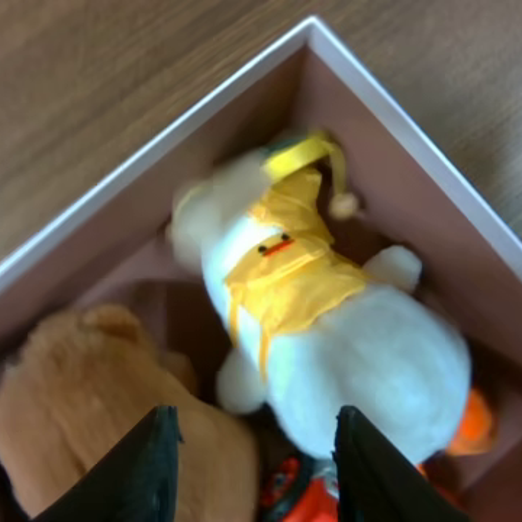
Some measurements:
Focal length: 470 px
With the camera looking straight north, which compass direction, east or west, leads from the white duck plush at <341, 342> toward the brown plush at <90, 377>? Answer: west
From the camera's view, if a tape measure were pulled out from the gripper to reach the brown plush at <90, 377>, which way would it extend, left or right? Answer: left
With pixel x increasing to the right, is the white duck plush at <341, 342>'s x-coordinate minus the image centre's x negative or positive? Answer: positive
